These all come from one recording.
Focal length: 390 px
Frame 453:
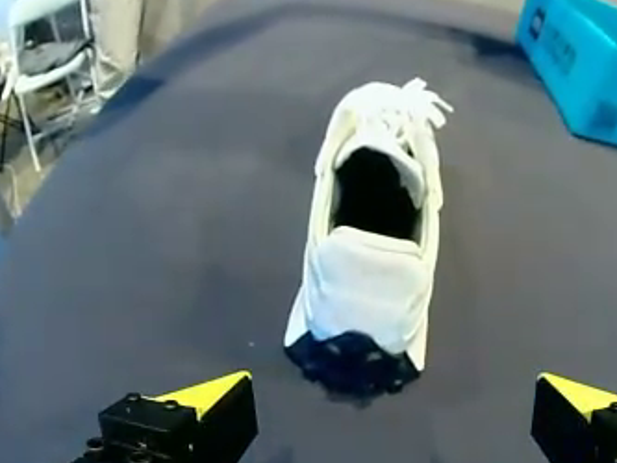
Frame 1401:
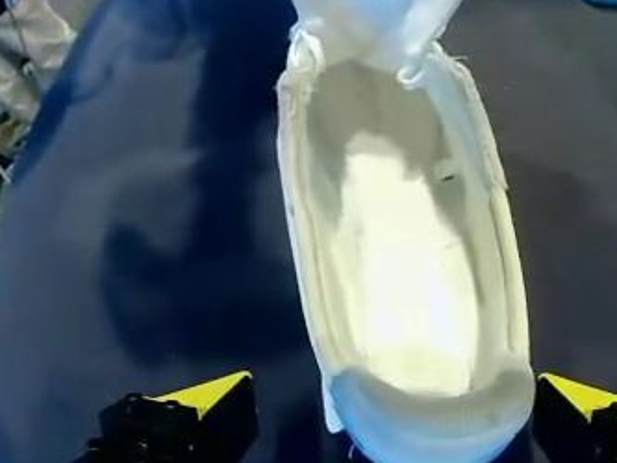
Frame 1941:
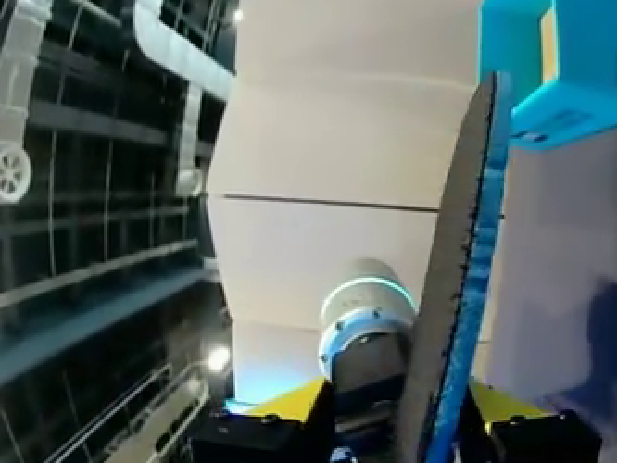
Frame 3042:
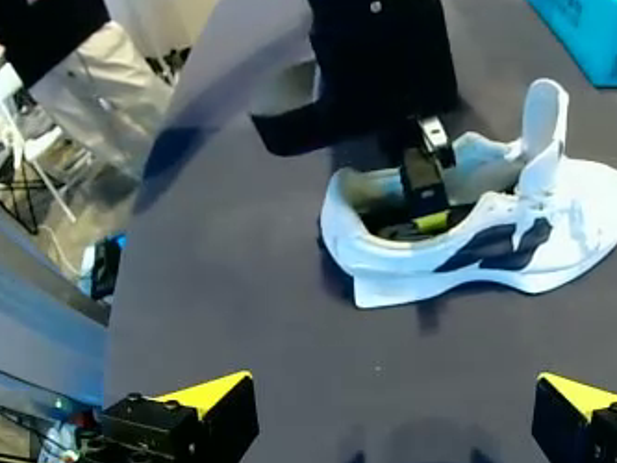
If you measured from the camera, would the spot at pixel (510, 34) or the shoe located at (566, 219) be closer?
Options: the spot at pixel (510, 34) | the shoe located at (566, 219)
the shoe located at (566, 219)
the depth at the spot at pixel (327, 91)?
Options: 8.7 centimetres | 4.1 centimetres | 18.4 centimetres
18.4 centimetres
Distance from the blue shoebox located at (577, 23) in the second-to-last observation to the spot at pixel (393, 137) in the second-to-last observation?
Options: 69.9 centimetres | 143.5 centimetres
143.5 centimetres
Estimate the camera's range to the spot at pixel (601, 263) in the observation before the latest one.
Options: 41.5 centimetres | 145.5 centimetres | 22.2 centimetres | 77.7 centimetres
41.5 centimetres
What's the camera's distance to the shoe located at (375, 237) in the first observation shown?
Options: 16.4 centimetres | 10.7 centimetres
16.4 centimetres
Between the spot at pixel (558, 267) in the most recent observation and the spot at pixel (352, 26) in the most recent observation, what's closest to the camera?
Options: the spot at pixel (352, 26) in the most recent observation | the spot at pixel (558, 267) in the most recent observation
the spot at pixel (352, 26) in the most recent observation
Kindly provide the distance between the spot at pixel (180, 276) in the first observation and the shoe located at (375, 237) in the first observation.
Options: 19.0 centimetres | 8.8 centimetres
19.0 centimetres
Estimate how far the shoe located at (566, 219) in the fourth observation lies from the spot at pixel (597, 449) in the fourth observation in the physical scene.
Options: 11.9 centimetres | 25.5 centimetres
25.5 centimetres
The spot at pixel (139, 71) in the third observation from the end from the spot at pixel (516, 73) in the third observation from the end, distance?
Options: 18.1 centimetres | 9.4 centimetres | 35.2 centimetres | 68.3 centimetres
35.2 centimetres
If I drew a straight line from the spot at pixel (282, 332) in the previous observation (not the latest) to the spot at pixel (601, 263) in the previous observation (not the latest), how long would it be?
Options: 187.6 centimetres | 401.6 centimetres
187.6 centimetres
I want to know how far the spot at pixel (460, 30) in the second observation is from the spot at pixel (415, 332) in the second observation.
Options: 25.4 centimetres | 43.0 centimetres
25.4 centimetres
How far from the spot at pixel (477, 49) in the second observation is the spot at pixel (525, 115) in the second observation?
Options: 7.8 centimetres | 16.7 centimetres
7.8 centimetres
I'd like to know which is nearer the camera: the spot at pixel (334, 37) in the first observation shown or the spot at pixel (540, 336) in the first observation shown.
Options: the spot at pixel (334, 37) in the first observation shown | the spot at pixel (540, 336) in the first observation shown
the spot at pixel (540, 336) in the first observation shown
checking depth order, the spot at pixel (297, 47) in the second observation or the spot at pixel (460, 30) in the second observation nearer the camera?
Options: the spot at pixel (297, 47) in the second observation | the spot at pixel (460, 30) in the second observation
the spot at pixel (297, 47) in the second observation
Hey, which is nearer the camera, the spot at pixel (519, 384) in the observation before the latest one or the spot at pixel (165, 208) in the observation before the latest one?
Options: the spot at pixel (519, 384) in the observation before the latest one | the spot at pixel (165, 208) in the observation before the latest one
the spot at pixel (519, 384) in the observation before the latest one
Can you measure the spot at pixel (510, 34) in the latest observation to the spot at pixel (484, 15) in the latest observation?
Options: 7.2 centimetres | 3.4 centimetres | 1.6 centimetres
7.2 centimetres
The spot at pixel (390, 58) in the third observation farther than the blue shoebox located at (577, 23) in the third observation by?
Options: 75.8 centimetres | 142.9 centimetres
142.9 centimetres
